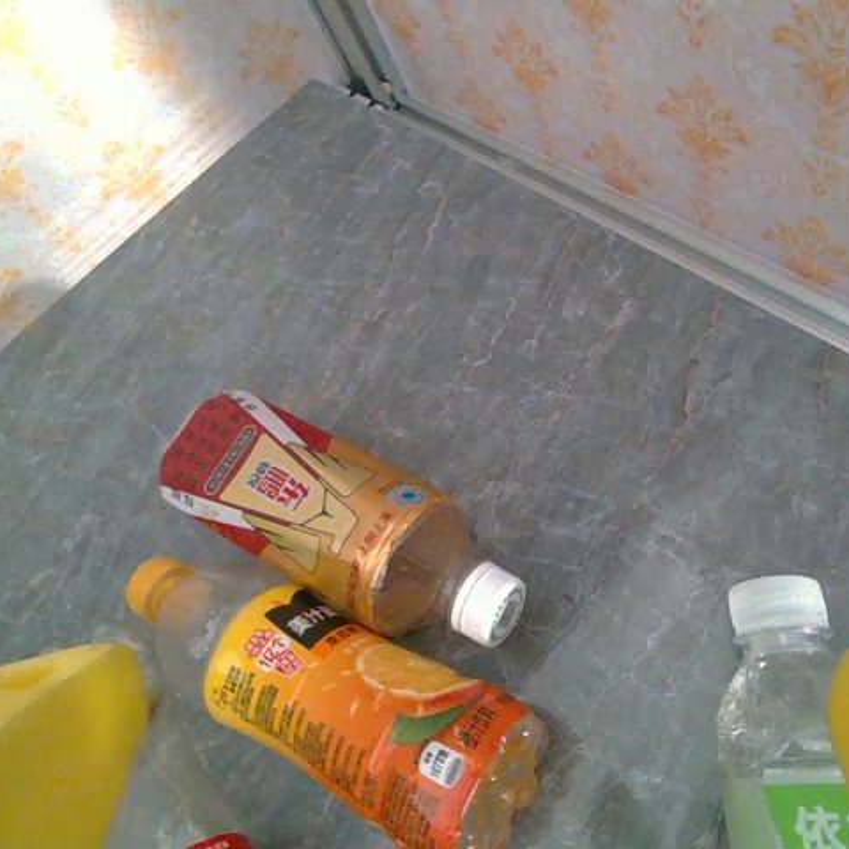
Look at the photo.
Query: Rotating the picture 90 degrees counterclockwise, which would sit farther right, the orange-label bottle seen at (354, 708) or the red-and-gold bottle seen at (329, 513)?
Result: The orange-label bottle
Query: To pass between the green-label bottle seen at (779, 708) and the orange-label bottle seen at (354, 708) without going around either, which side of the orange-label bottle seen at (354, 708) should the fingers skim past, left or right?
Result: Right
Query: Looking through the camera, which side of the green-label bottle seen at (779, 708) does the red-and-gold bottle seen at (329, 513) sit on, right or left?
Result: Left
